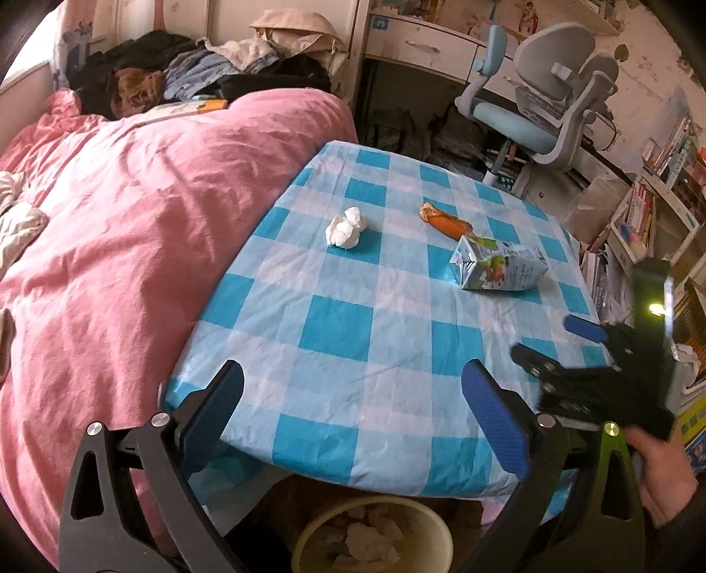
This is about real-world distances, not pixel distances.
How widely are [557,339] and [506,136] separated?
65.1cm

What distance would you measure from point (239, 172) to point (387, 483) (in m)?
0.361

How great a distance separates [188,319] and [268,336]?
0.072 m

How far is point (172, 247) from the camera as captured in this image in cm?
20.5

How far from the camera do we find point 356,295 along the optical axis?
25.1 centimetres

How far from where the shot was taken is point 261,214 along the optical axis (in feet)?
0.970

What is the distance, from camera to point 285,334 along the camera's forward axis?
8.35 inches

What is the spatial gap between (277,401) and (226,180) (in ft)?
0.833

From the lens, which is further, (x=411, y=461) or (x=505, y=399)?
(x=411, y=461)

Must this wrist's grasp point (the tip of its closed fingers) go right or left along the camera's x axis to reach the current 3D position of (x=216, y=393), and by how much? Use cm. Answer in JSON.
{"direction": "left", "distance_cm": 4.8}

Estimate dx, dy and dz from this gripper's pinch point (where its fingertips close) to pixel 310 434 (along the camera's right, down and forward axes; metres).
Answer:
(-0.027, 0.067, 0.035)

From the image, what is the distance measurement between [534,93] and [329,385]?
89.1cm

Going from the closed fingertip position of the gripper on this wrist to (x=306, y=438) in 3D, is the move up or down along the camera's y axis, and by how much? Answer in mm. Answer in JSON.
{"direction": "down", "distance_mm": 69}

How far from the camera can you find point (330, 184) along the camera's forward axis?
360mm

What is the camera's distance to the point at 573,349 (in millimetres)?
248

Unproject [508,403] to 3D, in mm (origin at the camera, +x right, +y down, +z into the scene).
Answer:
(54, 40, 76)

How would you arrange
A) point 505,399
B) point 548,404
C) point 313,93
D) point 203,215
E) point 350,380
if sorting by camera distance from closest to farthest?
point 505,399 < point 548,404 < point 350,380 < point 203,215 < point 313,93

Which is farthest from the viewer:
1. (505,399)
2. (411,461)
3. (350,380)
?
(350,380)

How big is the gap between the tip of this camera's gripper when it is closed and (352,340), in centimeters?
9.0

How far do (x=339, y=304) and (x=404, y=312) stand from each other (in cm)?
6.1

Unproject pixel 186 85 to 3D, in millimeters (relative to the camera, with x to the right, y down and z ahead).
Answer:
(-493, -604, 532)

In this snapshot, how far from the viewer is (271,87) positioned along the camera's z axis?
1.796 ft

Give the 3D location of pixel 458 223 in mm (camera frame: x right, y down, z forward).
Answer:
(136, -81, 321)

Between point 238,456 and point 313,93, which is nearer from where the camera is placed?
point 238,456

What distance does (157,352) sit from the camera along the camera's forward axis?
165 mm

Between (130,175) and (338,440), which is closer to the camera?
(338,440)

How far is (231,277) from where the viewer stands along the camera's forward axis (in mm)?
236
